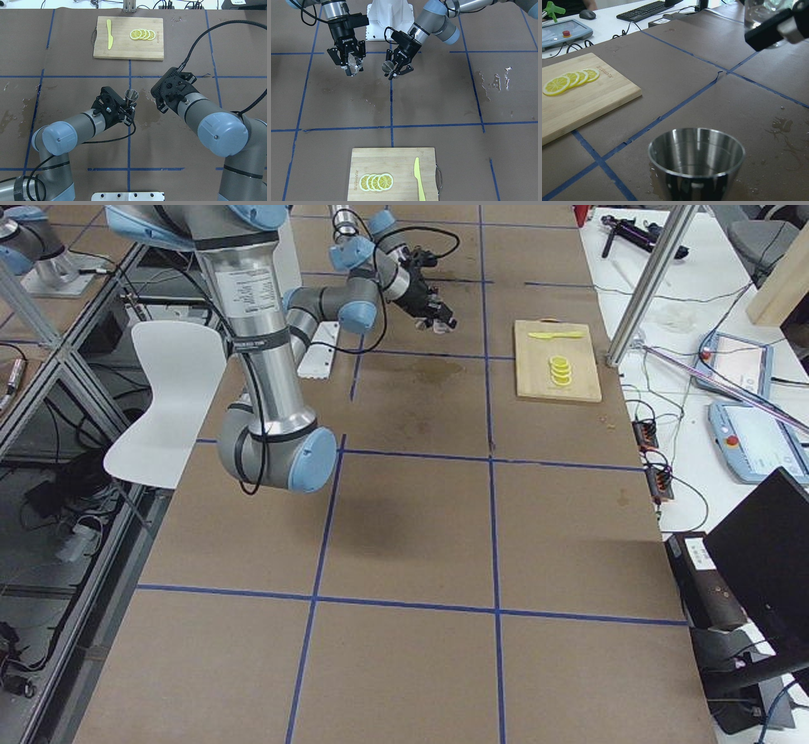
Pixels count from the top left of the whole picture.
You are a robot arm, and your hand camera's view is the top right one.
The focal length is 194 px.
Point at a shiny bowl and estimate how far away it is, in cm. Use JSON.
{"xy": [696, 159], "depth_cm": 16.0}
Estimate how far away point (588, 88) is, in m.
0.430
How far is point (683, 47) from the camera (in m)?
0.647
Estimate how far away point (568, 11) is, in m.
1.368
